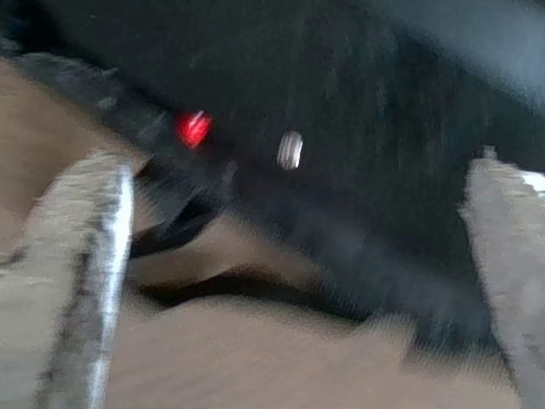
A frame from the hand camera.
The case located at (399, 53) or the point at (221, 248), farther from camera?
The point at (221, 248) sits farther back.
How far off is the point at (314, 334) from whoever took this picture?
About 16.5 inches from the camera.
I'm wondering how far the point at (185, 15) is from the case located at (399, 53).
~3.0 inches
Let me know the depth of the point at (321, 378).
I'd estimate 16.8 inches.
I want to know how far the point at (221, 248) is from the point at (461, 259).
Somewhere around 7.7 inches.
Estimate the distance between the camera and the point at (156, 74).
9.4 inches, roughly.
